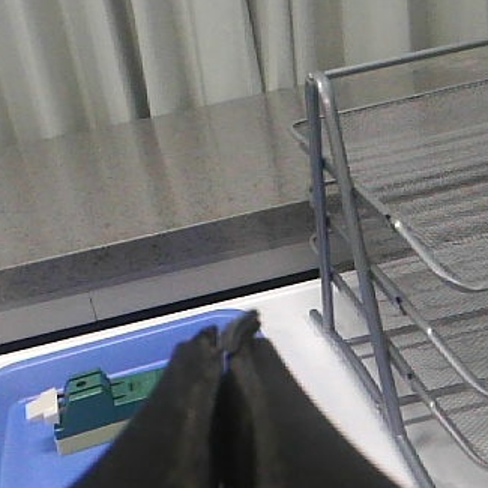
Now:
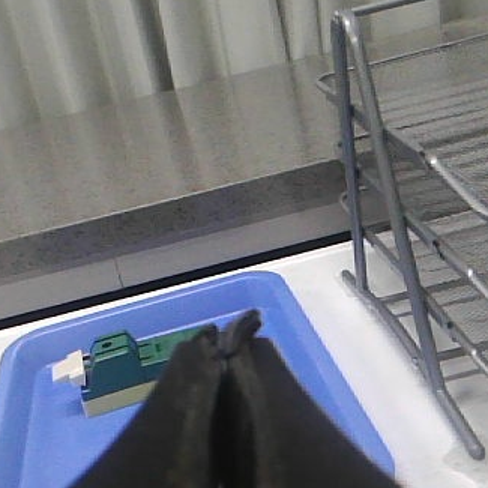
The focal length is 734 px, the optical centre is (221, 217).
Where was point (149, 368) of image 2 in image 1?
[121, 408]
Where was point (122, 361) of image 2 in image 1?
[95, 400]
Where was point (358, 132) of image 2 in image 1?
[328, 179]
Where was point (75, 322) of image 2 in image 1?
[51, 356]
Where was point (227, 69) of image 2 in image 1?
[203, 98]
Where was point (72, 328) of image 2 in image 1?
[47, 362]
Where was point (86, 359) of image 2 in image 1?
[60, 397]
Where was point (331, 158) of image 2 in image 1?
[302, 199]
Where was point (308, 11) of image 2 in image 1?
[282, 45]
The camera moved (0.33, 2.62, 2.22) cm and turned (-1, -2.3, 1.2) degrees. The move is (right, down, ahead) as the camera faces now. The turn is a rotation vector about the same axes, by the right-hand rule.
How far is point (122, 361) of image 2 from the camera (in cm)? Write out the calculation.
Same point in image 1: (95, 400)
Lens distortion: small
Without the rotation = (95, 400) rotated by (1, 2.3, -1.2) degrees = (129, 388)
Shift in y = 388 − 361 = 27 px
Pixels from centre = 388 − 217 = 171 px
Depth = (focal length × move down − pixels from centre × move ahead) / shift = (734 × 2.62 − 171 × 2.22) / 27 = (1923.08 − 379.62) / 27 = 1543.46 / 27 = 57.2 cm
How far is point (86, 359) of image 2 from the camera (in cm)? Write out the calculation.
Same point in image 1: (60, 397)
Lens distortion: small
Without the rotation = (60, 397) rotated by (1, 2.3, -1.2) degrees = (95, 385)
Shift in y = 385 − 359 = 26 px
Pixels from centre = 385 − 217 = 168 px
Depth = (focal length × move down − pixels from centre × move ahead) / shift = (734 × 2.62 − 168 × 2.22) / 26 = (1923.08 − 372.96) / 26 = 1550.12 / 26 = 59.6 cm
